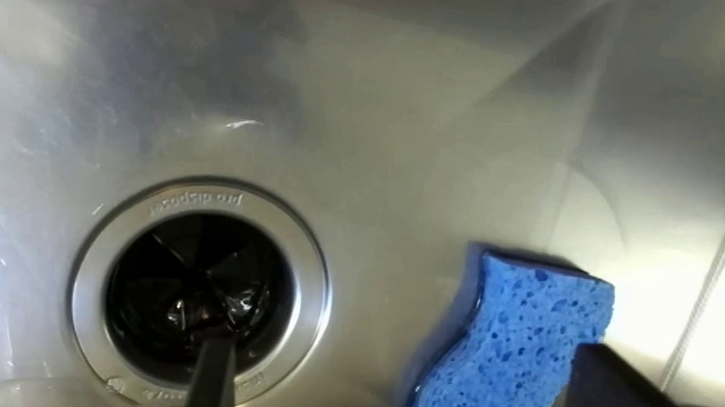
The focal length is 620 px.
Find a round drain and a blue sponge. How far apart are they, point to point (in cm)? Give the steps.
Round drain: at (201, 268), depth ≈ 31.1 cm
Blue sponge: at (493, 383), depth ≈ 31.7 cm
Offset across the image ≈ 15.8 cm
Depth offset = 31.7 - 31.1 = 0.6 cm
Distance = √(offset across the image² + depth offset²) = √(15.8² + 0.6²) = 15.8 cm
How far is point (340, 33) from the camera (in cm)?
24.8
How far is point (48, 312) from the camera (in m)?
0.264
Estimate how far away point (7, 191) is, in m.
0.239
